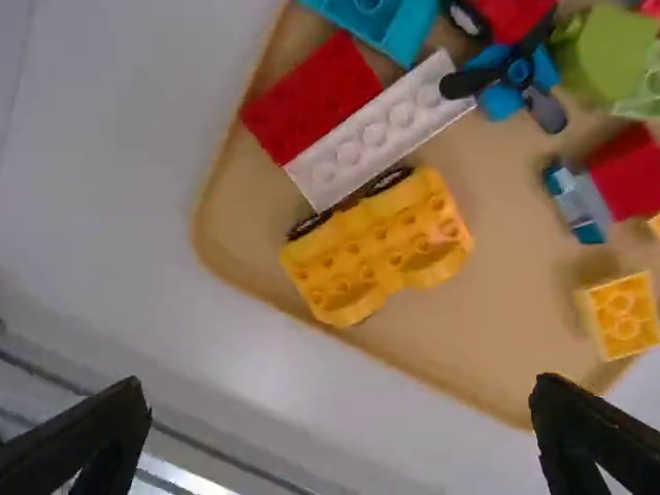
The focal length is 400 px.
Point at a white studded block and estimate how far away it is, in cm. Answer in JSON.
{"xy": [408, 112], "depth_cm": 20.2}
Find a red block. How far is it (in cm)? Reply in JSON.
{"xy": [333, 83], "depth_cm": 19.8}
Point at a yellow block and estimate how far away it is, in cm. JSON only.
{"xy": [620, 314], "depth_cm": 22.2}
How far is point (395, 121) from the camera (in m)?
0.204
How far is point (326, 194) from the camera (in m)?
0.219
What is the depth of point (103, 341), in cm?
28.0
